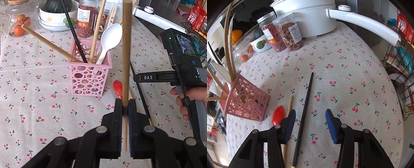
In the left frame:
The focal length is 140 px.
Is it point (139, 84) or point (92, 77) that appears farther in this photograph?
point (139, 84)

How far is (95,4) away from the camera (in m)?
0.348

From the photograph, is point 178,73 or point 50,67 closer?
point 178,73

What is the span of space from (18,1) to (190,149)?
49.3 cm

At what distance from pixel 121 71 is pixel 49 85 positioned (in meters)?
0.190

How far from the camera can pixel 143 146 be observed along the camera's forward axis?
69 mm

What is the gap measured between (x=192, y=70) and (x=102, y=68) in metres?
0.147

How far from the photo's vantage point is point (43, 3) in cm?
39.4

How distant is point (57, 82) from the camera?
1.009 ft

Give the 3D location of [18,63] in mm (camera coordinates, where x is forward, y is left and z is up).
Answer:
(315, 234, 48)

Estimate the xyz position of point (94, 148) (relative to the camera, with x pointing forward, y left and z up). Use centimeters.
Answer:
(6.6, 0.6, -3.4)

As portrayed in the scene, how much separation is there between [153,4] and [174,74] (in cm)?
62.7

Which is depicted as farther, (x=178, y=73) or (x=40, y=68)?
(x=40, y=68)

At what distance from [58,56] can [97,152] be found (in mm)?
335

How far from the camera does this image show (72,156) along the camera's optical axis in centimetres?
7.0

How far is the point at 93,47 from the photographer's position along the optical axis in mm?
232

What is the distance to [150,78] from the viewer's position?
22.9 cm

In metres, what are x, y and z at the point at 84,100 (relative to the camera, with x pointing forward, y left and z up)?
(0.292, 0.042, -0.035)

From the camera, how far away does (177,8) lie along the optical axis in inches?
76.78

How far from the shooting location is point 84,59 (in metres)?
0.279

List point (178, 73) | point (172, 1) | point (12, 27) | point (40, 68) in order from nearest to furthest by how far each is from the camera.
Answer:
point (178, 73) → point (40, 68) → point (12, 27) → point (172, 1)

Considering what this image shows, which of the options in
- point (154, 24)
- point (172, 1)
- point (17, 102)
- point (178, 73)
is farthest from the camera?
point (172, 1)

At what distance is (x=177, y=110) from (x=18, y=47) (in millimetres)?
487
